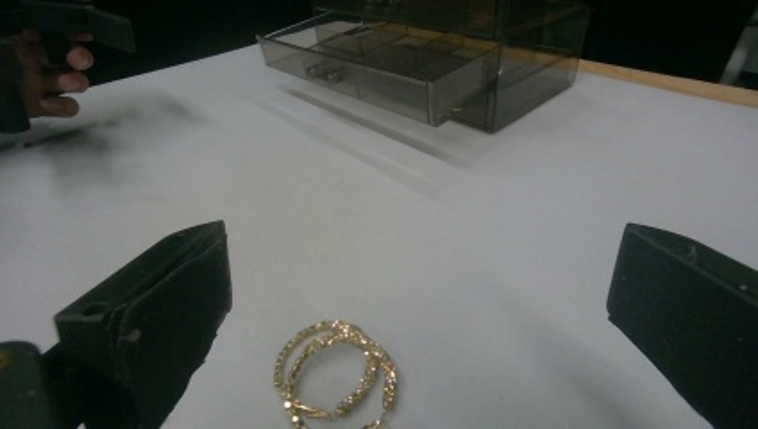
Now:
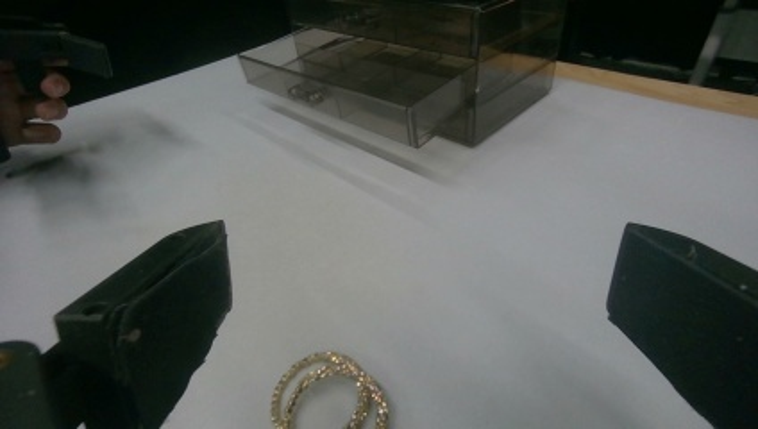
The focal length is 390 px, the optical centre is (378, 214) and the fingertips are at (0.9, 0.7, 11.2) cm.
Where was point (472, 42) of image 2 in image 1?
[497, 21]
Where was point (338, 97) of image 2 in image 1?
[357, 78]
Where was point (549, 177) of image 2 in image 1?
[570, 165]
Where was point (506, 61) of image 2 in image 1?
[530, 47]
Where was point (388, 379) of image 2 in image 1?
[397, 350]
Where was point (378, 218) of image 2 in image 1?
[392, 197]
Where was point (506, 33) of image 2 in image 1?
[531, 17]
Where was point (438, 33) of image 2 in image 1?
[462, 13]
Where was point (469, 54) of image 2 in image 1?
[493, 35]
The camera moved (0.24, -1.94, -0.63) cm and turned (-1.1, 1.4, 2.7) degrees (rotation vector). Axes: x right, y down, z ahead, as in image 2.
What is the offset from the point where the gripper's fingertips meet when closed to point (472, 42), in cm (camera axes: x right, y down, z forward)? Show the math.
Match in image 1: (497, 21)
Lens distortion: small
Without the rotation = (497, 21) rotated by (1.1, -1.4, -2.7) degrees = (478, 8)
Parallax in y = 8 - 42 = -34 px
Pixels from centre = 8 - 214 = -206 px
Depth = (focal length × move down - pixels from centre × move ahead) / parallax = (390 × (-1.94) - (-206) × (-0.63)) / (-34) = (-756.6 - 129.78) / (-34) = -886.38 / (-34) = 26.1 cm
Right of the camera = (x - centre x) × depth / focal length = (472 - 378) × 26.1 / 390 = 6.3 cm
Down from the camera = (y - centre y) × depth / focal length = (42 - 214) × 26.1 / 390 = -11.5 cm
Offset = (right, down, depth) - fingertips = (6.3, -11.5, 26.1) - (0.9, 0.7, 11.2) = (5.4, -12.2, 14.9) cm
Between the fingers? no
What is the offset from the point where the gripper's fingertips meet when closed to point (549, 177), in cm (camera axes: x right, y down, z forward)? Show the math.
Match in image 1: (570, 165)
Lens distortion: small
Without the rotation = (570, 165) rotated by (1.1, -1.4, -2.7) degrees = (556, 149)
Parallax in y = 149 - 177 = -28 px
Pixels from centre = 149 - 214 = -65 px
Depth = (focal length × move down - pixels from centre × move ahead) / parallax = (390 × (-1.94) - (-65) × (-0.63)) / (-28) = (-756.6 - 40.95) / (-28) = -797.55 / (-28) = 28.5 cm
Right of the camera = (x - centre x) × depth / focal length = (549 - 378) × 28.5 / 390 = 12.5 cm
Down from the camera = (y - centre y) × depth / focal length = (177 - 214) × 28.5 / 390 = -2.7 cm
Offset = (right, down, depth) - fingertips = (12.5, -2.7, 28.5) - (0.9, 0.7, 11.2) = (11.6, -3.4, 17.3) cm
Between the fingers? no
